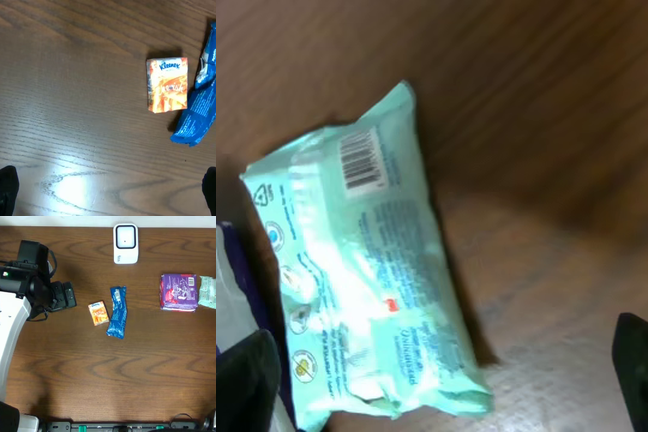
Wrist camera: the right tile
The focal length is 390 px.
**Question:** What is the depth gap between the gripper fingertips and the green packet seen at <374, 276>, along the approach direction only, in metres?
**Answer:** Approximately 0.050 metres

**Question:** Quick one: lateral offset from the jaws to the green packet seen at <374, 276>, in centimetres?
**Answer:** 2.3 centimetres left

